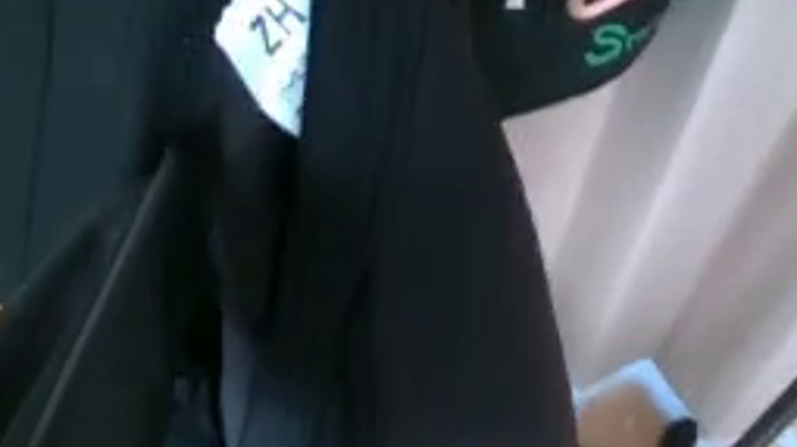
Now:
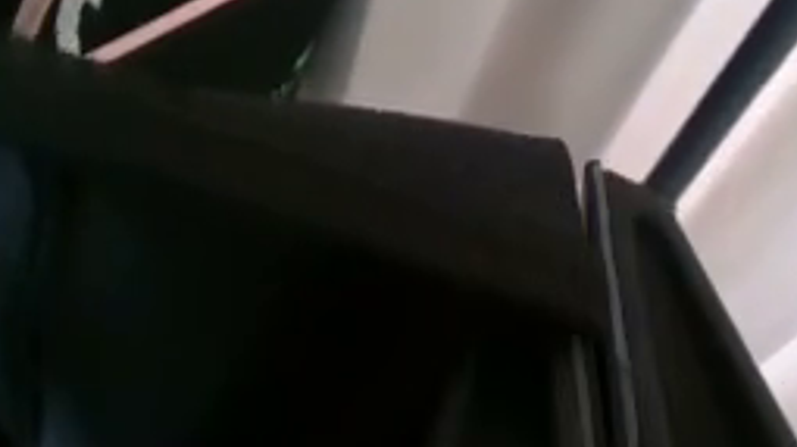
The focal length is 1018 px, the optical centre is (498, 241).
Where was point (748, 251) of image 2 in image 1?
out of view
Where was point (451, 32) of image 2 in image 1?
out of view
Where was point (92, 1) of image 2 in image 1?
out of view
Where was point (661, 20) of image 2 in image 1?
out of view
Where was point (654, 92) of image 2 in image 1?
out of view
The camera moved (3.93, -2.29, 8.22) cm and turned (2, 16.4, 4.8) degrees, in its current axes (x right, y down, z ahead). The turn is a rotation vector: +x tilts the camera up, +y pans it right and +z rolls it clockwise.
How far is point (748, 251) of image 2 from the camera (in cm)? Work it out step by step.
Same point in image 1: out of view, so can't triangulate
Depth ≈ 81.2 cm
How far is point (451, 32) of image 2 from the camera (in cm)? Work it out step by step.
Same point in image 1: out of view, so can't triangulate
Depth ≈ 71.5 cm
